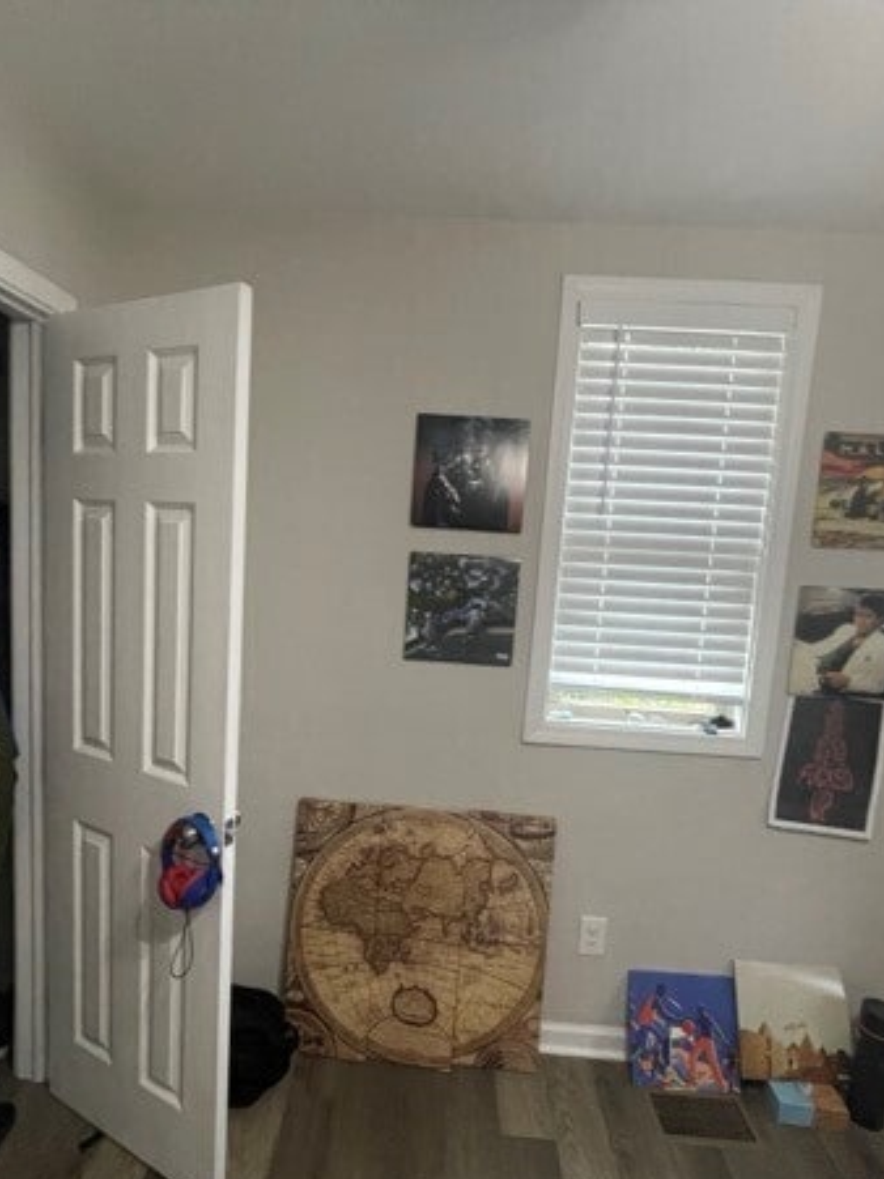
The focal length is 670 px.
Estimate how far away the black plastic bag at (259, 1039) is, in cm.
179.5
